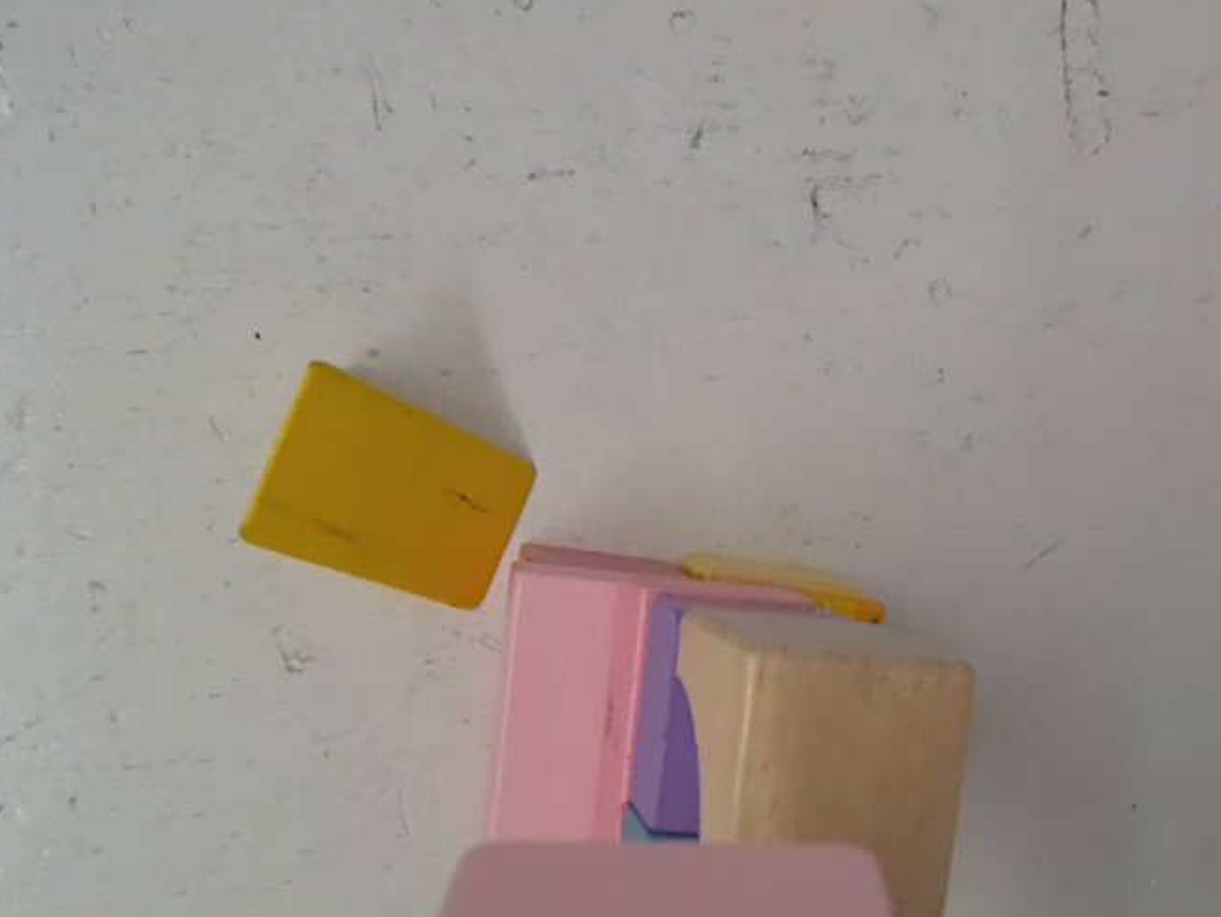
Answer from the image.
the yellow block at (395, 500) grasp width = 0.03 m
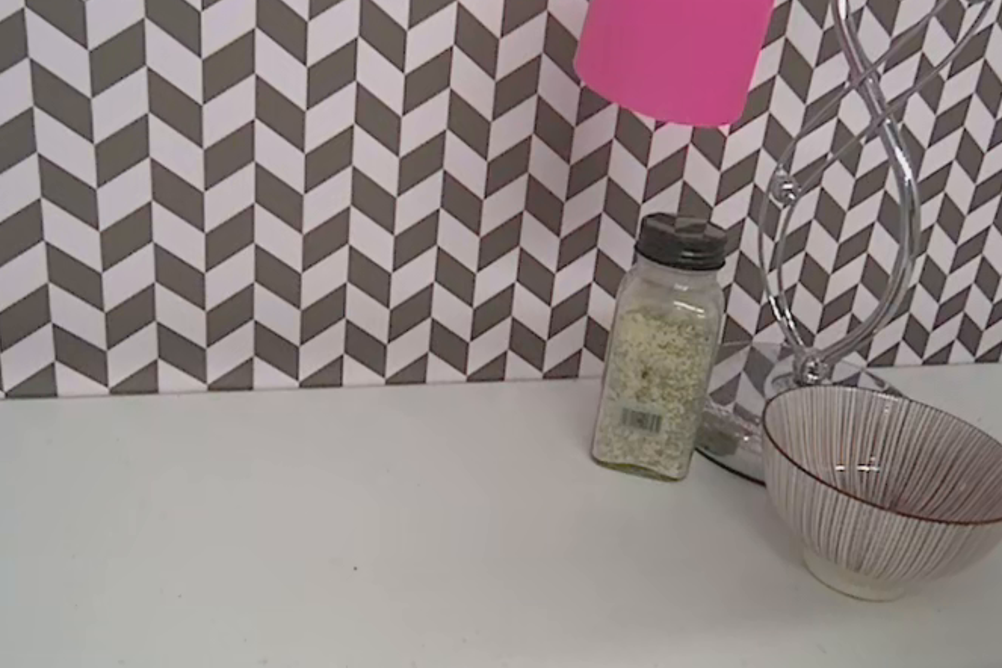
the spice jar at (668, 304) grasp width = 0.05 m
